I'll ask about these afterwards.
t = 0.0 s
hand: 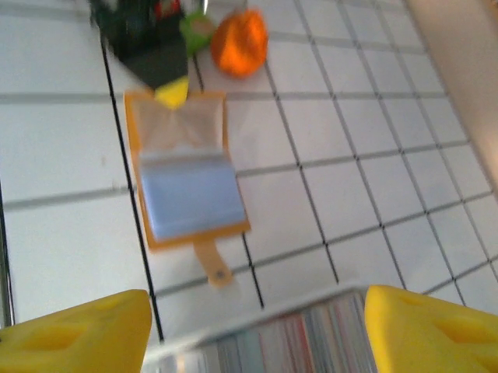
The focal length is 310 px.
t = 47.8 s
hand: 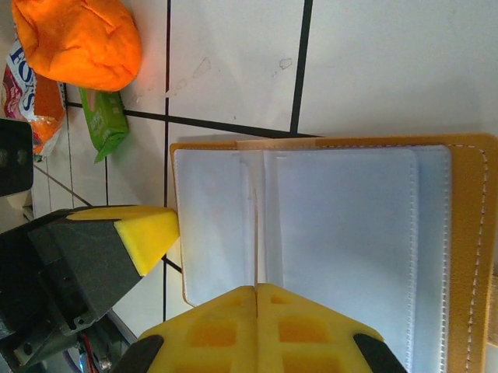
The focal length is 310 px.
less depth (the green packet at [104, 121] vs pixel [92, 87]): pixel [92, 87]
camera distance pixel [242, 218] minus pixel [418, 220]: 5.2cm
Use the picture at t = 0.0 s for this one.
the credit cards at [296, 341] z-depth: 24.9cm
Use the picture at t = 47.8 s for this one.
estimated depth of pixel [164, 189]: 21.0cm
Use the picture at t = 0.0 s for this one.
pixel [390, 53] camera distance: 55.1cm
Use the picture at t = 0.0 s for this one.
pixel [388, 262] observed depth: 39.1cm
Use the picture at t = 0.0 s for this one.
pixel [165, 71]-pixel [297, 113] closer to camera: pixel [165, 71]
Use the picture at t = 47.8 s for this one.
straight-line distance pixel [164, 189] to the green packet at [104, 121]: 7.2cm
